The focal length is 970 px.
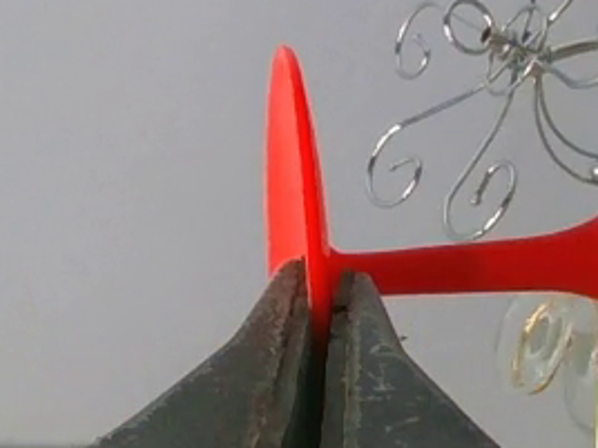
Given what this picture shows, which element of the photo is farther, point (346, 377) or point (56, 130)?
point (56, 130)

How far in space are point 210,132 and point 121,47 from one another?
0.295ft

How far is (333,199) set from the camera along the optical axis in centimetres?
77.2

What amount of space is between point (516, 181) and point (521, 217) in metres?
0.033

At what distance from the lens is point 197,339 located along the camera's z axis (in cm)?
70.1

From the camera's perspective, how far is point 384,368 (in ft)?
0.326

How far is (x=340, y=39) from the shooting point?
801 mm

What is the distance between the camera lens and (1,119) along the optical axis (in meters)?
0.666

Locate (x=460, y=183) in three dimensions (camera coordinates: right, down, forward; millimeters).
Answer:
(142, -36, 830)

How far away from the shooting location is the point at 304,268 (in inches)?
5.29

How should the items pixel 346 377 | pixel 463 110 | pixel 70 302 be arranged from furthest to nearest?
pixel 463 110 → pixel 70 302 → pixel 346 377

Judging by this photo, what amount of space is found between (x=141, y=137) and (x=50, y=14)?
0.108 m

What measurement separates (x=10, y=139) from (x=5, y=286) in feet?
0.327

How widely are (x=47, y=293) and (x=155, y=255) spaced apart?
0.079 metres

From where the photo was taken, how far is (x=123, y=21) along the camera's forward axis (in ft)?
2.352

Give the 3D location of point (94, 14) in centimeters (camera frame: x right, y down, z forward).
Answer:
(-14.7, -15.3, 70.7)

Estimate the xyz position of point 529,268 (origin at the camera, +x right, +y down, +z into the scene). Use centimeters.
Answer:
(3.9, 0.7, 16.2)

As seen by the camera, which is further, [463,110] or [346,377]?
[463,110]

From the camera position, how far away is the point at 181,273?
2.313ft

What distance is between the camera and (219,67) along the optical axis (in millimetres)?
746

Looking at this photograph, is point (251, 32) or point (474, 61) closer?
point (251, 32)

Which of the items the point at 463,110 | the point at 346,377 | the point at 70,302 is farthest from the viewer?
the point at 463,110
